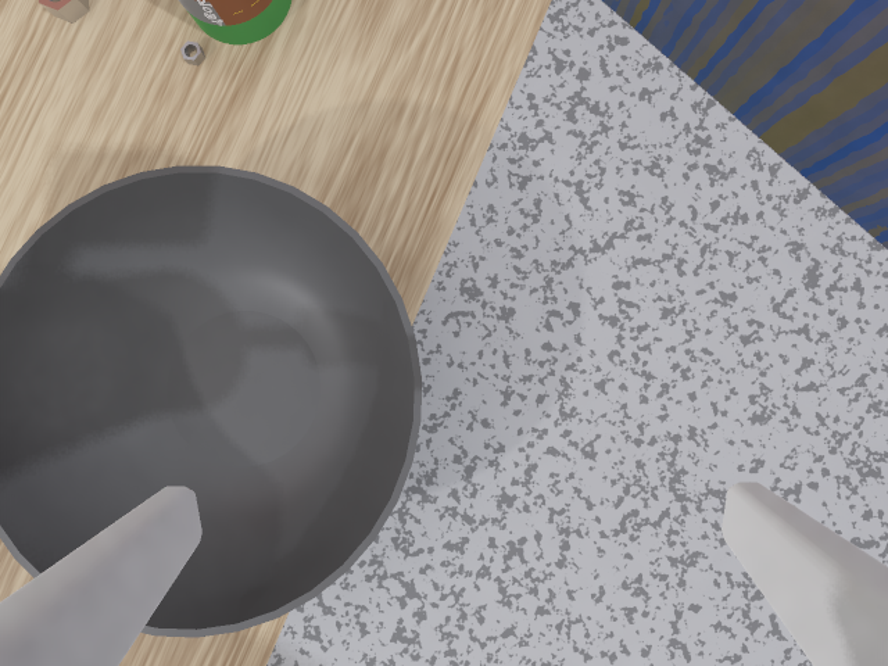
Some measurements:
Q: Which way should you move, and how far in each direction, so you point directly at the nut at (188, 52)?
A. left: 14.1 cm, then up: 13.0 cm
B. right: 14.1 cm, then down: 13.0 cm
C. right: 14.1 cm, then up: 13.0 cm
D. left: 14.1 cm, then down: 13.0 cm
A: A. left: 14.1 cm, then up: 13.0 cm
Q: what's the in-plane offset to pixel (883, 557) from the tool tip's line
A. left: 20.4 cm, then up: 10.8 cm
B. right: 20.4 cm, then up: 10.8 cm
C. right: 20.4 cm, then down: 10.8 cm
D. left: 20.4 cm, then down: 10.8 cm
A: C. right: 20.4 cm, then down: 10.8 cm
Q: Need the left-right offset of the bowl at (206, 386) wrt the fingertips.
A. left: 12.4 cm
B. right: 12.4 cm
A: A. left: 12.4 cm
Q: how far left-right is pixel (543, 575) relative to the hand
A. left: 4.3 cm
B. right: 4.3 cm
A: B. right: 4.3 cm
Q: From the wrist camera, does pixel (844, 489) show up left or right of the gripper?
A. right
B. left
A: A. right
